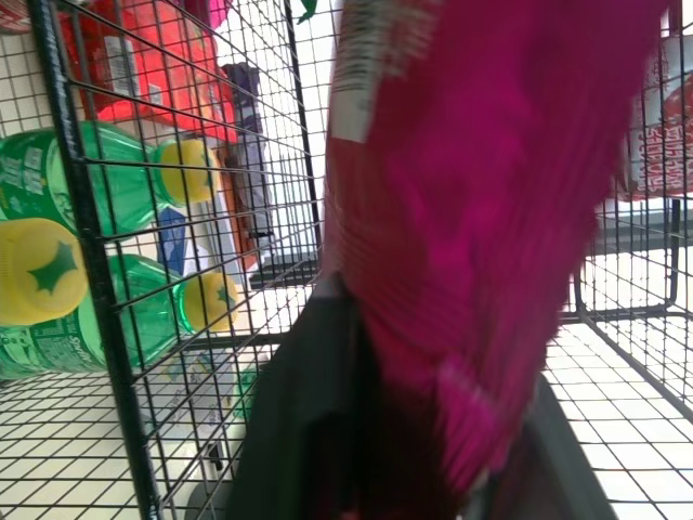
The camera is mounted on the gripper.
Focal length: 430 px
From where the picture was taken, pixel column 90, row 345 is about 201mm away.
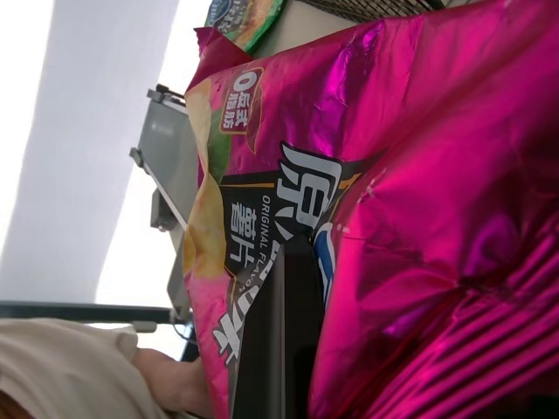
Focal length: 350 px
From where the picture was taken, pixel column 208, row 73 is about 145mm away.
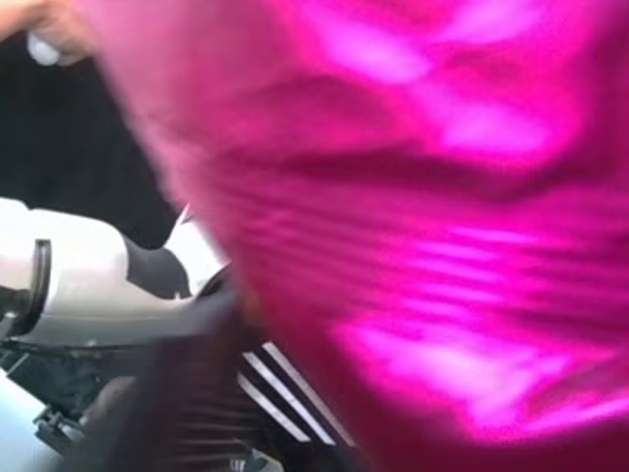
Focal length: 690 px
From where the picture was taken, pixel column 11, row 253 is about 309mm away.
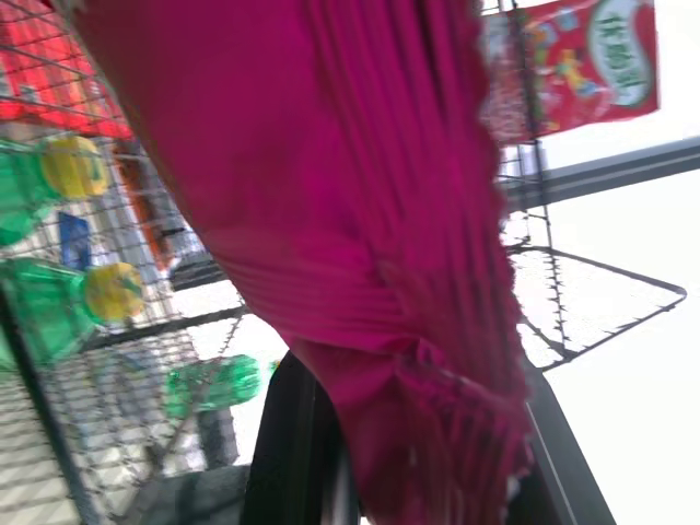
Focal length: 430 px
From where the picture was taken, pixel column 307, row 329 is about 69mm away.
